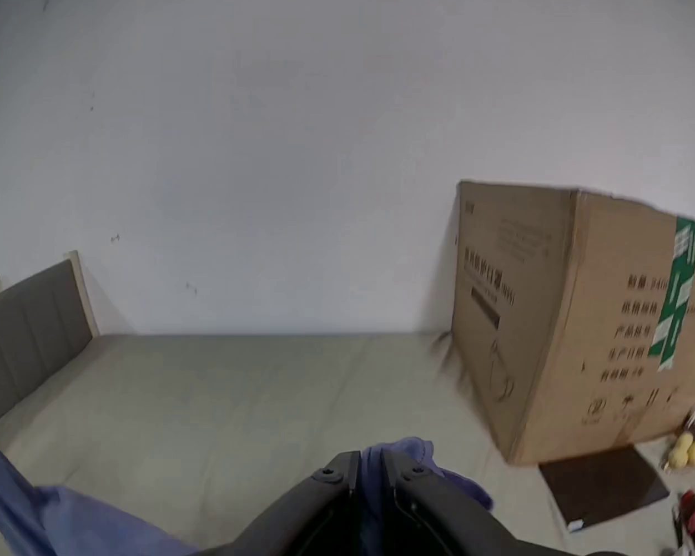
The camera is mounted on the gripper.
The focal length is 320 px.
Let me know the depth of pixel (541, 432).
47.6 cm.

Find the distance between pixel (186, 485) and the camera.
48.8 cm.

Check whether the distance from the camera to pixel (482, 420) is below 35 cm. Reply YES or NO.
NO.

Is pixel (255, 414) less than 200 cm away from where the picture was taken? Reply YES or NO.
YES.

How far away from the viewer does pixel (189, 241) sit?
103.5 cm.

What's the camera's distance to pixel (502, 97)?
83.9 cm.

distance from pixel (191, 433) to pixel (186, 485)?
16.1 cm.

